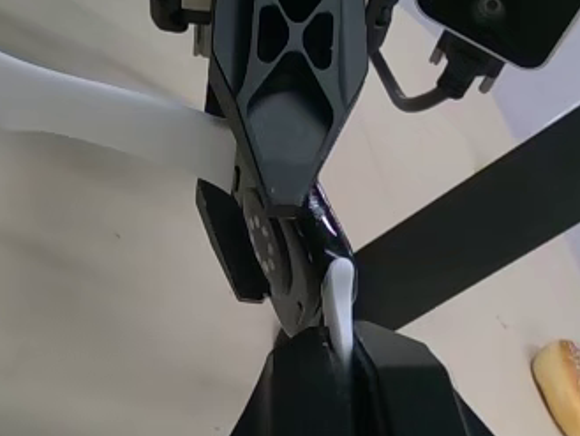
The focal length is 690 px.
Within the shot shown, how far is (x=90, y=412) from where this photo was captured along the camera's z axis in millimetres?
199

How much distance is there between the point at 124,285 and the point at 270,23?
14.1cm

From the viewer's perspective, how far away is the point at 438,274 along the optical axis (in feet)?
0.954

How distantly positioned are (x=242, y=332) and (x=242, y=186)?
0.520 feet

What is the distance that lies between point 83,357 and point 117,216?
2.59 inches

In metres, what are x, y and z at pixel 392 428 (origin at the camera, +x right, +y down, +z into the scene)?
(0.010, 0.021, 0.067)

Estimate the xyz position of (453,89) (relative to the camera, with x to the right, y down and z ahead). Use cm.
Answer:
(5.1, -4.0, 22.2)

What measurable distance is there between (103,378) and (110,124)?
0.109 metres

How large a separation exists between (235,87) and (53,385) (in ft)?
0.394

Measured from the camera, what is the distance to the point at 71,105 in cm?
12.5

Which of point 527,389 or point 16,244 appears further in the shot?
point 527,389

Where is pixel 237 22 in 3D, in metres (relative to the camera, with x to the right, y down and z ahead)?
(-0.010, -0.034, 0.124)

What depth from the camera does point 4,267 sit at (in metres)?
0.207

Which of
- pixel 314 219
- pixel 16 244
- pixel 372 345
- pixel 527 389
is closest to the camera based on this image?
pixel 372 345

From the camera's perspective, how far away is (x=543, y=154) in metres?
0.249

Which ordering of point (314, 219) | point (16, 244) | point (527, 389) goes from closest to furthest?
point (314, 219) < point (16, 244) < point (527, 389)

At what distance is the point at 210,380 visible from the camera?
24.4cm

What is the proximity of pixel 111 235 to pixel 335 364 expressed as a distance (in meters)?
0.185

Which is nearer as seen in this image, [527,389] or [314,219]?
[314,219]

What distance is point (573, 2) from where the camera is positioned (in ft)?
0.591

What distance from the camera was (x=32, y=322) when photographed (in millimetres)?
203

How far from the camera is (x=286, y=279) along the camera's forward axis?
0.120 meters

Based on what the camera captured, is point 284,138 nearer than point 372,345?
No
